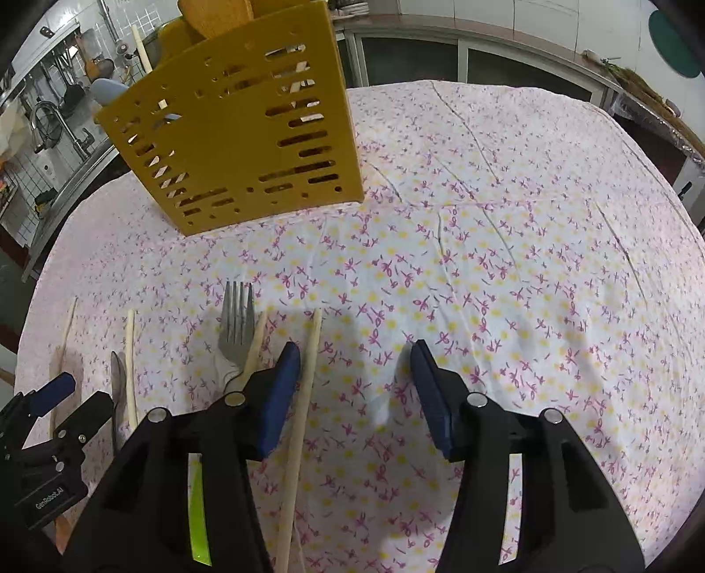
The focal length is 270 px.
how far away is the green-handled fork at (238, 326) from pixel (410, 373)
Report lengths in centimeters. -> Pixel (410, 373) and the green-handled fork at (238, 326) are 9.5 centimeters apart.
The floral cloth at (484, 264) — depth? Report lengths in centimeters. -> The distance between the lens and the floral cloth at (484, 264) is 13.6 centimeters.
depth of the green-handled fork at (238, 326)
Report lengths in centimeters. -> Along the camera's viewing axis, the green-handled fork at (238, 326) is 14.1 centimeters out.
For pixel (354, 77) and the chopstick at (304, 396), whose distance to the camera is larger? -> Of pixel (354, 77) and the chopstick at (304, 396), the one sitting further away is pixel (354, 77).
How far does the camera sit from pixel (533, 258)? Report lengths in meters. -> From the viewpoint of this photo, pixel (533, 258) is 0.132 meters away.
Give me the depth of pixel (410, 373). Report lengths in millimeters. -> The range from the camera to pixel (410, 373) is 116 millimeters.
